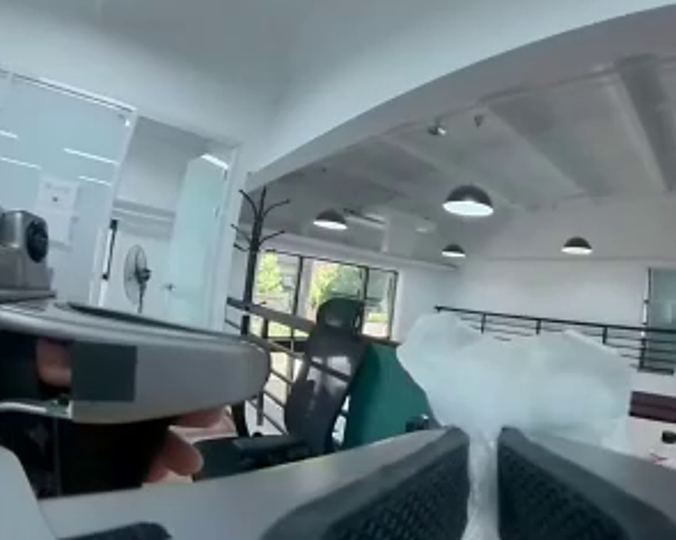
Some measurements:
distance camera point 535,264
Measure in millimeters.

About 5923 mm.

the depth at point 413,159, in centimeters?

About 534.8 cm.

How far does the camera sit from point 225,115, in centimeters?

About 316.8 cm.

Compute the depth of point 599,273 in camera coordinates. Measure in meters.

About 4.908 m.

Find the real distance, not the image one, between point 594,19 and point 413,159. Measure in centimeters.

About 472.6 cm.

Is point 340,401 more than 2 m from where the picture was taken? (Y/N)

N.

